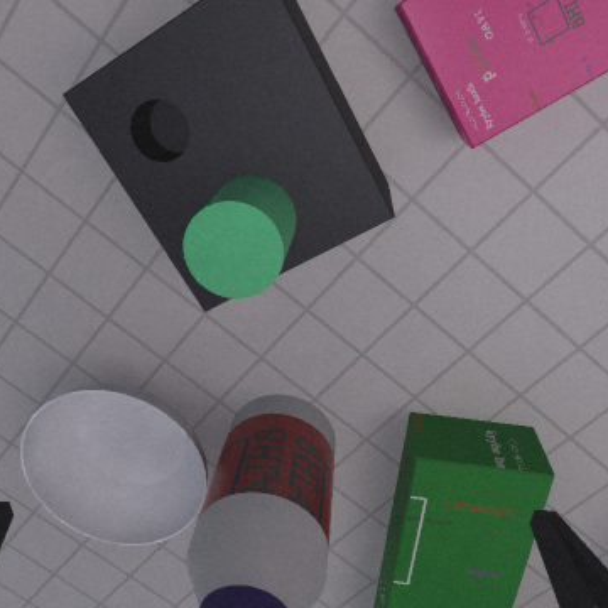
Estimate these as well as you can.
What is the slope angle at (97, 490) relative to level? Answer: 46°.
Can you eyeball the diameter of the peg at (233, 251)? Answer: 0.026 m.
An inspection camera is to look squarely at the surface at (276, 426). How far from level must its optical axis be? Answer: 0°.
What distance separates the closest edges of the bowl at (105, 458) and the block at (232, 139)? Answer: 0.061 m.
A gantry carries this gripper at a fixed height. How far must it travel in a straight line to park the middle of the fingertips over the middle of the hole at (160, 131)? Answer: 0.075 m.
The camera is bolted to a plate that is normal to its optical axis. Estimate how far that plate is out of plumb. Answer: 66°.
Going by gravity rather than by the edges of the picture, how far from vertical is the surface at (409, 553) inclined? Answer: 90°.
